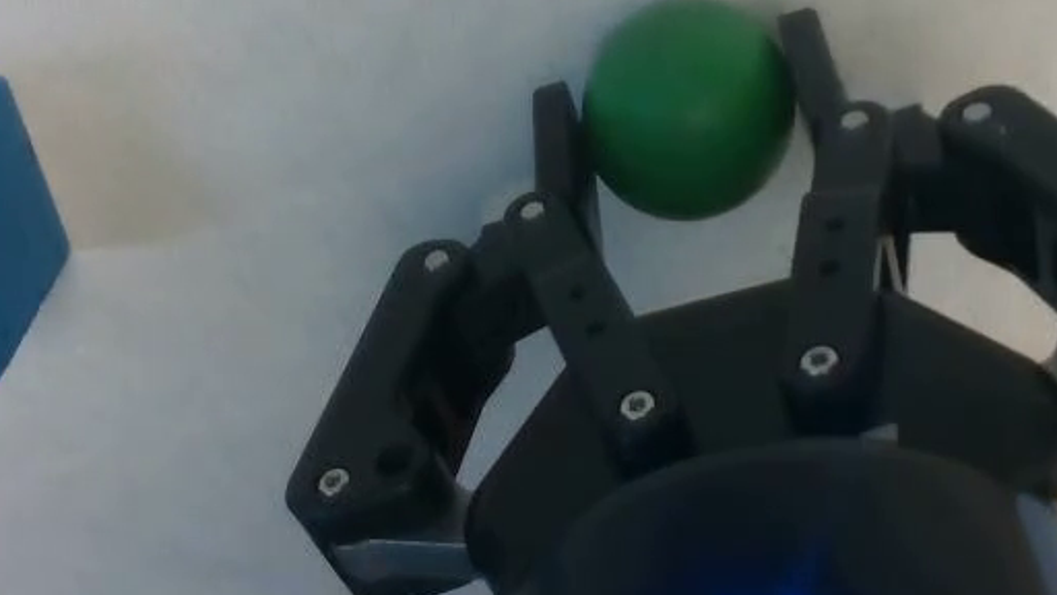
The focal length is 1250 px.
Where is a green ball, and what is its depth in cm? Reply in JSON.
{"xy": [688, 91], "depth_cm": 22.7}
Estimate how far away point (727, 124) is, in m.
0.227
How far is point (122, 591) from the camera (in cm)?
40.0
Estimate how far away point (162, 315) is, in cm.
32.3
